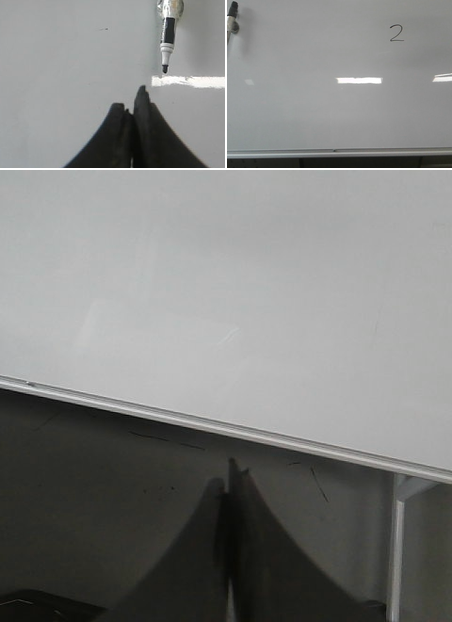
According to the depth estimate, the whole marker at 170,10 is 0.347 m from the camera.
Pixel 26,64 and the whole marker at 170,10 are 0.167 m apart.
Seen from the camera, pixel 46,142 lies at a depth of 0.368 m.
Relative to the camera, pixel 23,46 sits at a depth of 0.379 m.
